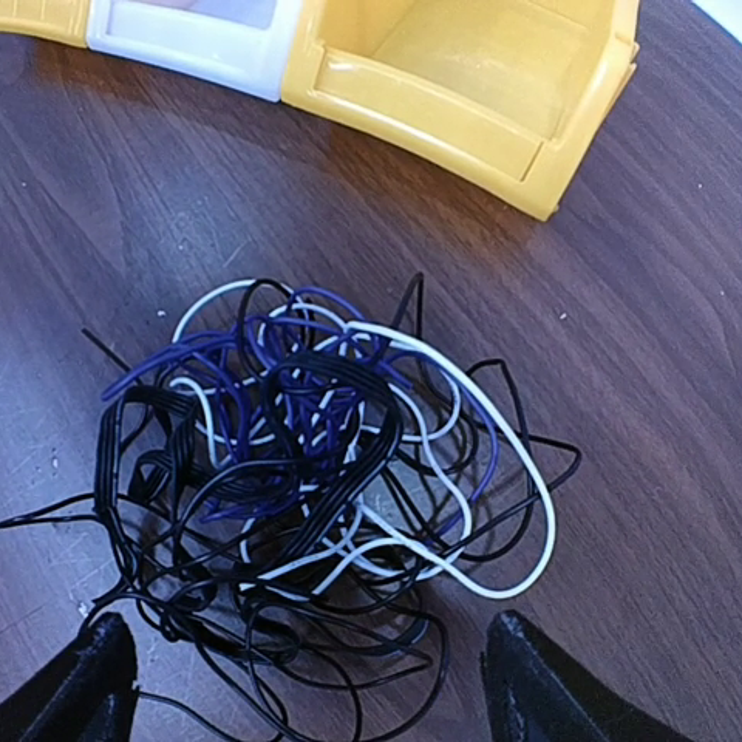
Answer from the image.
(1) Work out how much the end effector should move sideways and vertically to point at the yellow plastic bin at pixel (495,88).
Solution: 94 millimeters to the right / 124 millimeters up.
(2) The gripper needs to line up with the white plastic bin at pixel (226,42); what side-to-side move does that take?
Solution: 35 millimeters to the left.
(3) How far does the camera sit from the white plastic bin at pixel (226,42)?
Solution: 197 millimeters.
